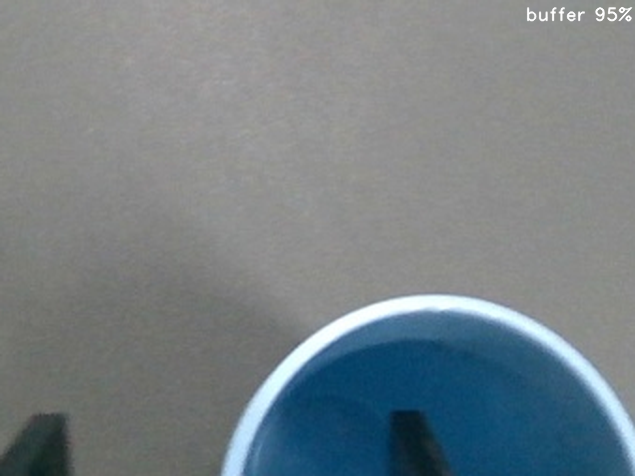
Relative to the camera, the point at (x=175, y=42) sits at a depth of 25 cm.
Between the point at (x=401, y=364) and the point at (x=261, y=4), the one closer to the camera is the point at (x=401, y=364).
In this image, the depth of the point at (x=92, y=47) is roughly 24 cm.
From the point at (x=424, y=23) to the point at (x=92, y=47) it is 12 cm.
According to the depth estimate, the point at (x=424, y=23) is 27 cm from the camera.
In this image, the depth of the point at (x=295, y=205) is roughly 25 cm.
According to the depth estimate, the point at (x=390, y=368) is 21 cm from the camera.
